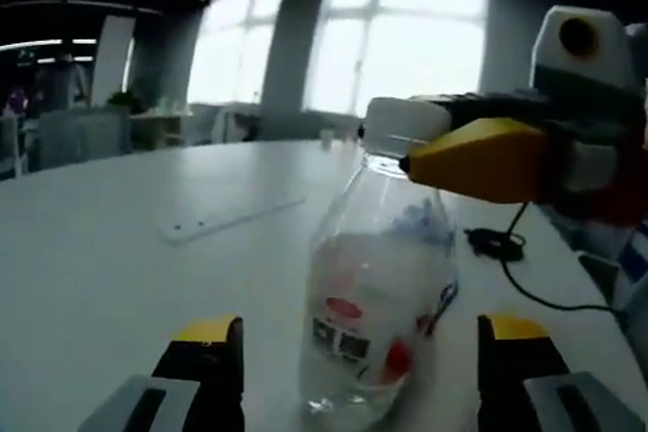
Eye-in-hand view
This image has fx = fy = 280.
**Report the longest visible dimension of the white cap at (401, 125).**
around 2.7 cm

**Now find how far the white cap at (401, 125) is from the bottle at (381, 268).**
around 4.6 cm

